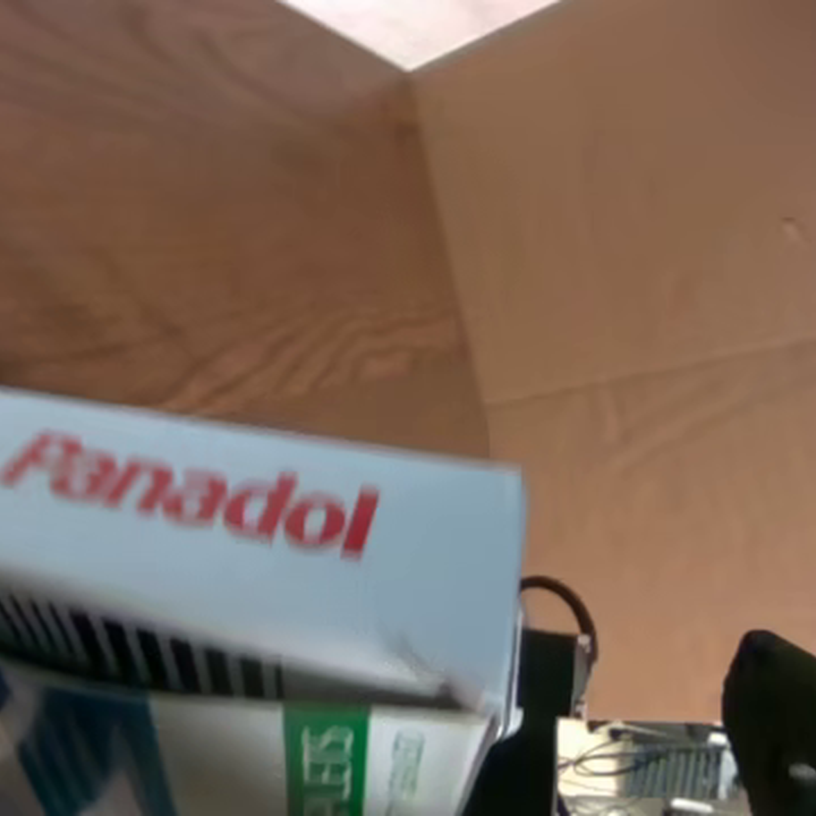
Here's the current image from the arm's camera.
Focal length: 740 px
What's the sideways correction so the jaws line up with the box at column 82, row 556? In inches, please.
0.8 inches left
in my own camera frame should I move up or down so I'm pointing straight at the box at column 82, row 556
Up
